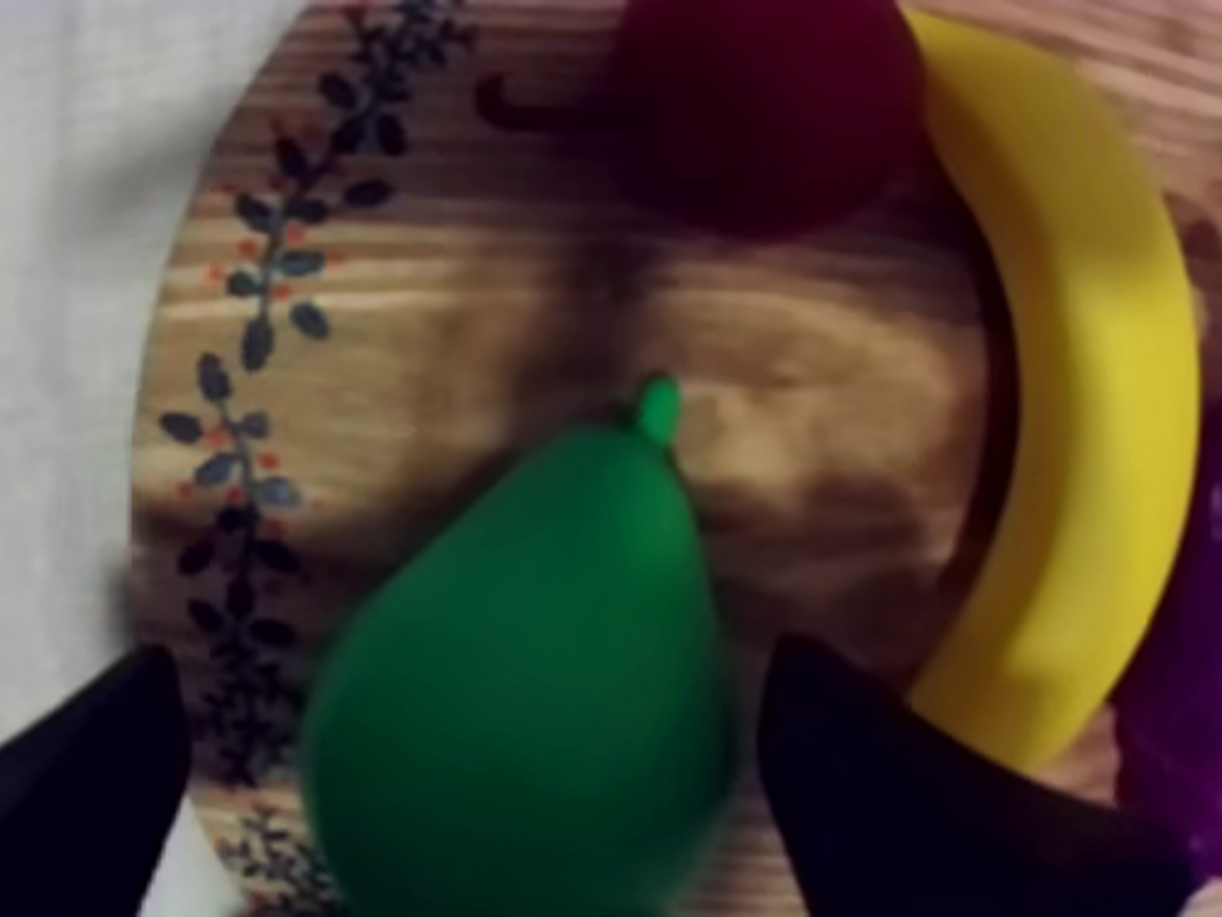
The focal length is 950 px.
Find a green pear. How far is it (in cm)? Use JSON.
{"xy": [518, 686], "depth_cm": 11.2}
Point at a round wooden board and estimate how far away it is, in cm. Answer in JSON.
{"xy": [813, 415], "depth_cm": 15.7}
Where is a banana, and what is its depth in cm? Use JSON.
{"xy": [1091, 367], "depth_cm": 12.3}
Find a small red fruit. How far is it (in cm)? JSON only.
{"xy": [764, 101], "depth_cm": 11.3}
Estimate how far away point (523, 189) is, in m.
0.149
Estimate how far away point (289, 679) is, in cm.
15.8
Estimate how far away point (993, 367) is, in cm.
15.4
